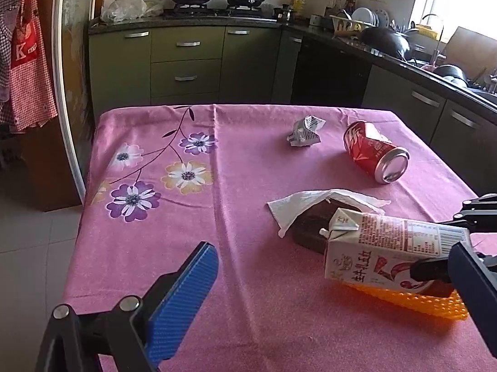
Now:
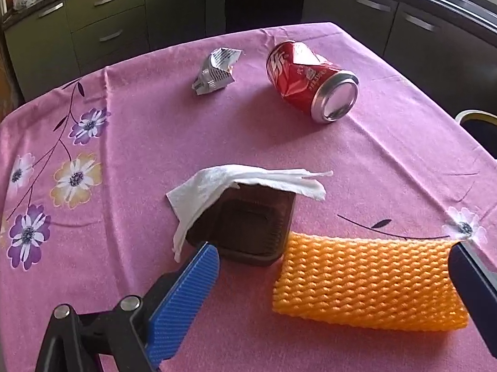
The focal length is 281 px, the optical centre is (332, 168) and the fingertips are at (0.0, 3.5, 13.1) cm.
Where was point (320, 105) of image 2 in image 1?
[381, 169]
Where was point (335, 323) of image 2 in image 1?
[377, 297]
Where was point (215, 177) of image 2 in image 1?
[315, 193]
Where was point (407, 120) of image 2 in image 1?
[441, 192]
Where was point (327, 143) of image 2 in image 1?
[382, 196]
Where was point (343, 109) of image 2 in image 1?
[396, 174]
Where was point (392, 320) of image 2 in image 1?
[415, 301]
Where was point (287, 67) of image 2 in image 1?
[361, 139]
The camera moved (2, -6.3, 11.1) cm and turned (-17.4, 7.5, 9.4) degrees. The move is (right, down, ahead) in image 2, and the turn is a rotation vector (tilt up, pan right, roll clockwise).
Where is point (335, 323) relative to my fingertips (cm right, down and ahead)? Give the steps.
Same point in image 1: (377, 297)
Lens distortion: large, but it has little effect on this depth
With the camera's turn undone = (377, 297) rotated by (17.4, -7.5, -9.4) degrees = (349, 198)
Disparity in y = 198 - 323 = -125 px
Pixels from centre = 198 - 168 = 30 px
Depth = (focal length * move down - pixels from centre * move ahead) / disparity = (281 * (-6.3) - 30 * 11.1) / (-125) = (-1770.3 - 333) / (-125) = -2103.3 / (-125) = 16.8 cm
Right of the camera: about 0.2 cm
Down from the camera: about 10.4 cm
Offset = (right, down, depth) - fingertips = (0.2, 10.4, 16.8) - (0.0, 3.5, 13.1) = (0.2, 6.9, 3.7) cm
Would closing now pinch that exact spot? no
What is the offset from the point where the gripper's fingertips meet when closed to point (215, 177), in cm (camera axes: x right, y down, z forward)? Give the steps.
Same point in image 1: (315, 193)
Lens distortion: small
With the camera's turn undone = (315, 193) rotated by (17.4, -7.5, -9.4) degrees = (274, 112)
Disparity in y = 112 - 177 = -65 px
Pixels from centre = 112 - 168 = -56 px
Depth = (focal length * move down - pixels from centre * move ahead) / disparity = (281 * (-6.3) - (-56) * 11.1) / (-65) = (-1770.3 - (-621.6)) / (-65) = -1148.7 / (-65) = 17.7 cm
Right of the camera: about -7.9 cm
Down from the camera: about 0.6 cm
Offset = (right, down, depth) - fingertips = (-7.9, 0.6, 17.7) - (0.0, 3.5, 13.1) = (-7.9, -2.9, 4.6) cm
Would closing now pinch that exact spot? no
